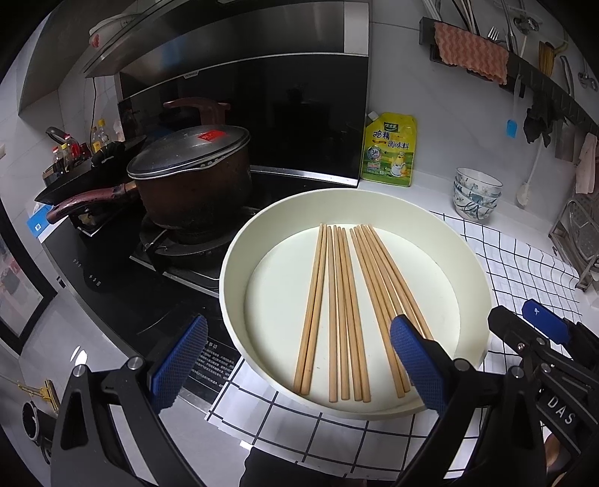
sensor-to-point x=451, y=124 distance (mm): 395
point x=138, y=339 depth value (mm): 229
far object point x=265, y=220 vs point x=379, y=350: point x=265, y=220
point x=379, y=350 → point x=462, y=308 length (mm): 126
